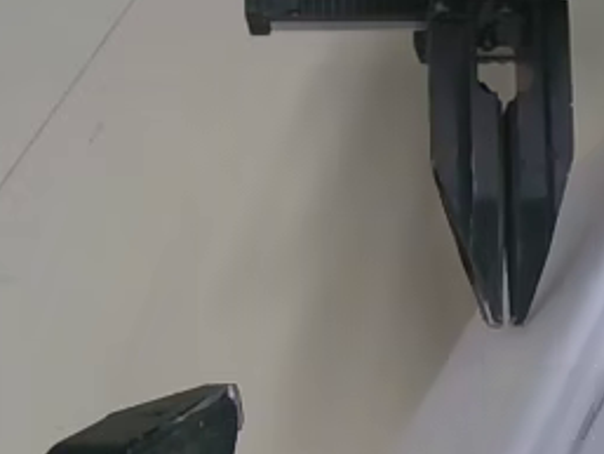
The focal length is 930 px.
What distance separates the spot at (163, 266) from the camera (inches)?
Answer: approx. 12.7 inches
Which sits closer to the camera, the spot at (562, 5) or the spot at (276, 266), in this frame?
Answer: the spot at (562, 5)
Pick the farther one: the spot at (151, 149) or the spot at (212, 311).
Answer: the spot at (151, 149)
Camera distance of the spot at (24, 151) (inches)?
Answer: approx. 14.8 inches
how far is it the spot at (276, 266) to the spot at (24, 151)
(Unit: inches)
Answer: approx. 4.7 inches
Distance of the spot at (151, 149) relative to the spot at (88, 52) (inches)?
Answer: approx. 2.7 inches
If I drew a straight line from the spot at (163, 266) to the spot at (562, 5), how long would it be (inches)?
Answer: approx. 6.7 inches
